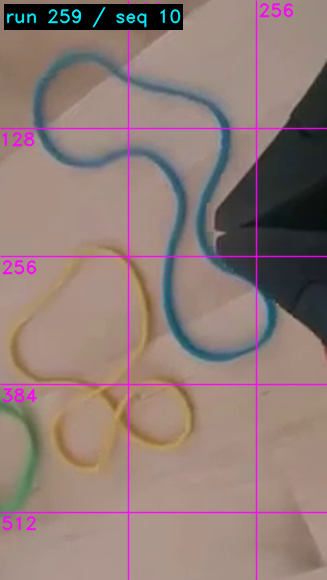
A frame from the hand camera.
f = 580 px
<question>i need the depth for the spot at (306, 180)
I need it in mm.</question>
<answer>72 mm</answer>
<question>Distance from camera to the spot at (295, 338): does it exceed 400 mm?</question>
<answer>No</answer>
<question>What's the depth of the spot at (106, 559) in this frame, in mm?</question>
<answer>233 mm</answer>
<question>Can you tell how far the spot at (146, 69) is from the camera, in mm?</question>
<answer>206 mm</answer>
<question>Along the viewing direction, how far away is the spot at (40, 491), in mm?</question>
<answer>245 mm</answer>
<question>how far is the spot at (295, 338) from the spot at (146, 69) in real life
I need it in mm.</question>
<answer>107 mm</answer>
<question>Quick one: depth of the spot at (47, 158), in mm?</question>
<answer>228 mm</answer>
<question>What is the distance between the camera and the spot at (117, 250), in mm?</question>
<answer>218 mm</answer>
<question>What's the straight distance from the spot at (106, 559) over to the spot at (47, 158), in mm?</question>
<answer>161 mm</answer>
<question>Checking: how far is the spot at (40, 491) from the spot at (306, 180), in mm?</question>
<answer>211 mm</answer>
